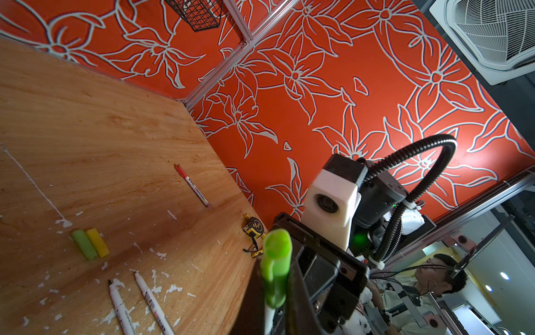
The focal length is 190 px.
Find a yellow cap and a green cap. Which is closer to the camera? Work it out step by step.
Yellow cap: at (97, 242), depth ≈ 27.4 cm
Green cap: at (277, 241), depth ≈ 7.4 cm
Comparison: 7.4 < 27.4
Closer: green cap
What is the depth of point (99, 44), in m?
0.480
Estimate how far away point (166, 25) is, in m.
0.553
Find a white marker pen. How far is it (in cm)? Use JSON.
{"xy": [162, 321], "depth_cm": 28.1}
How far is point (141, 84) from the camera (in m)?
0.654
